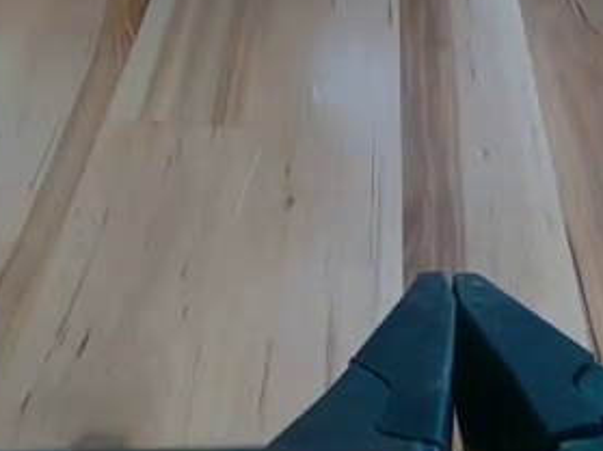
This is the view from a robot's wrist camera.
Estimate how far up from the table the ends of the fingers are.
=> The tool tip's height over the table is 5.4 cm.
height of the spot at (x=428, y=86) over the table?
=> Relative to the table, the height of the spot at (x=428, y=86) is 0.0 cm.
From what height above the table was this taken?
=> The lens's height over the table is 14.8 cm.
